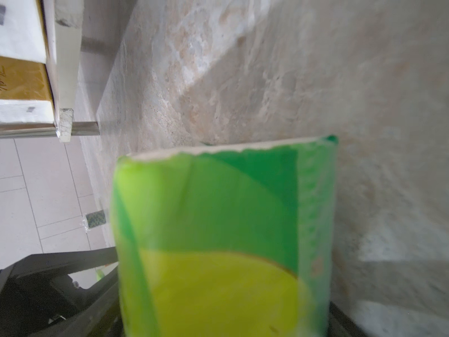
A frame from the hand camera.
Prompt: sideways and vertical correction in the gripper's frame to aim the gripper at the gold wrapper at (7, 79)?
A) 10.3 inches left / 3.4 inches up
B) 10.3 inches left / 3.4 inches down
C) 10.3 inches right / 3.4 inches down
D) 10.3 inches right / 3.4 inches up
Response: A

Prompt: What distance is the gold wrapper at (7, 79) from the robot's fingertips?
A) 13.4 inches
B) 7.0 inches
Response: A

